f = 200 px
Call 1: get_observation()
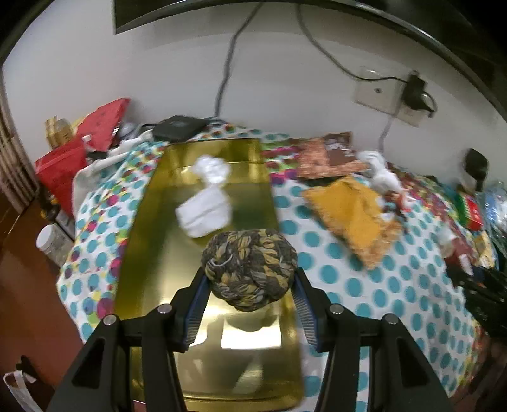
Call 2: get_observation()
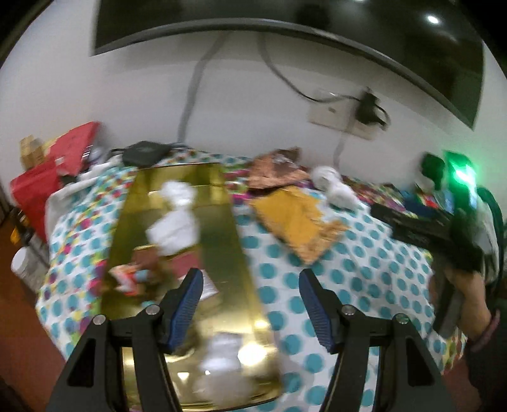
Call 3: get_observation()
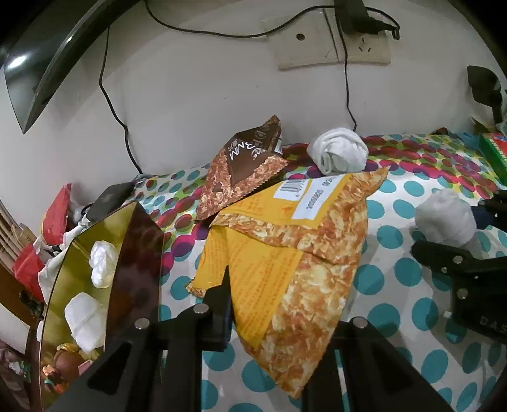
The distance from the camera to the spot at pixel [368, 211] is 15.5 centimetres.
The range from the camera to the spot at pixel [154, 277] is 16.7 centimetres.
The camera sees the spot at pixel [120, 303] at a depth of 10.7 centimetres.
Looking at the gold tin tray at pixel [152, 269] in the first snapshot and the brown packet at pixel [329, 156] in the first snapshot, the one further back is the brown packet.
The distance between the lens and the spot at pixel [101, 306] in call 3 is 13.2 centimetres.
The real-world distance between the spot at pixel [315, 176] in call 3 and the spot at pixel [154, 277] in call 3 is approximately 20.2 centimetres.
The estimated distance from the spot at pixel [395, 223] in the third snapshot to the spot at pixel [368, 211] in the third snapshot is 2.9 centimetres.
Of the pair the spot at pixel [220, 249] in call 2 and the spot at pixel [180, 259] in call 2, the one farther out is the spot at pixel [220, 249] in call 2.
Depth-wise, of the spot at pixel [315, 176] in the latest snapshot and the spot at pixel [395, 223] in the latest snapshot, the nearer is the spot at pixel [395, 223] in the latest snapshot.
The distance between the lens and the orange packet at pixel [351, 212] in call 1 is 22.2 centimetres.
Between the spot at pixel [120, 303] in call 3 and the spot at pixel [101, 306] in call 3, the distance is 5.9 centimetres.
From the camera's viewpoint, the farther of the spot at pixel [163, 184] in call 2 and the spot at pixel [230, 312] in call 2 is the spot at pixel [163, 184] in call 2.
